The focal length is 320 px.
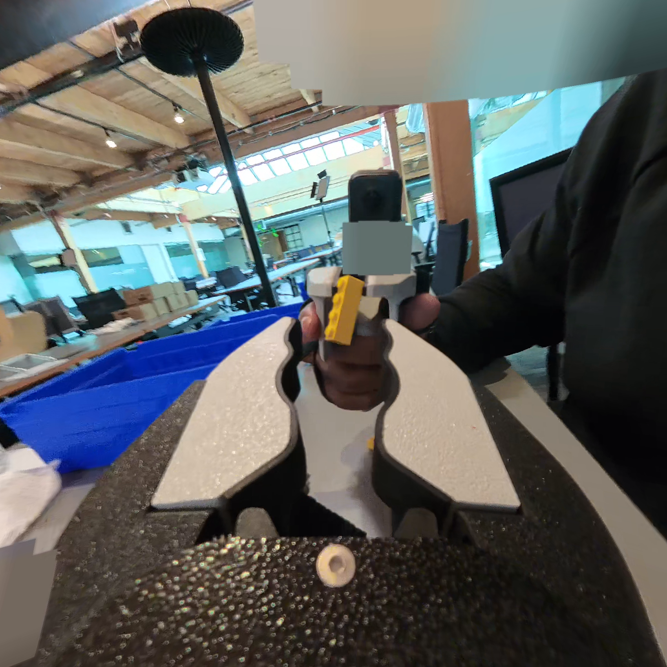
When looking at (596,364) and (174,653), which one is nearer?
(174,653)

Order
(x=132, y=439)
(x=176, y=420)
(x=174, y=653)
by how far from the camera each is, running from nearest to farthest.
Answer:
(x=174, y=653), (x=176, y=420), (x=132, y=439)

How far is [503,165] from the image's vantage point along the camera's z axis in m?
4.08

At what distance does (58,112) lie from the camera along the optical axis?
431.0 cm

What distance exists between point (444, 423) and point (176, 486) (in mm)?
61

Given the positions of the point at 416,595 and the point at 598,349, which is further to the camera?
the point at 598,349

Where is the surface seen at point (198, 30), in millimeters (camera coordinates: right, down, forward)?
(-521, -1168, 1306)

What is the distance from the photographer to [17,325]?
161.1 centimetres

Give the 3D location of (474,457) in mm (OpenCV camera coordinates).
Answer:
(31, 28, 68)

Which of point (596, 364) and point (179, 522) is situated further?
point (596, 364)

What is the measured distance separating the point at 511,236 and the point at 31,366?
2.23m

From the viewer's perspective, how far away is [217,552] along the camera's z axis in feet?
0.16

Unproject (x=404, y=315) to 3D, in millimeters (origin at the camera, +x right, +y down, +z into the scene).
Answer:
(46, -11, 201)

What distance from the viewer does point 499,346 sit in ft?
1.23

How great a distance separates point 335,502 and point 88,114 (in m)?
5.57

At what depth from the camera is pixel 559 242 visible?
32.4 centimetres

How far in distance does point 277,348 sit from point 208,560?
6.6 centimetres

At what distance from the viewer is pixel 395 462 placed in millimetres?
67

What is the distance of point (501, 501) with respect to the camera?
0.195 feet

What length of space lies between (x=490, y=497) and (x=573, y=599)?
0.058ft

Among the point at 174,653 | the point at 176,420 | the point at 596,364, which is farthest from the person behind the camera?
the point at 596,364

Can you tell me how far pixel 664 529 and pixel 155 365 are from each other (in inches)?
24.67

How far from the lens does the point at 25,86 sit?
3481 millimetres
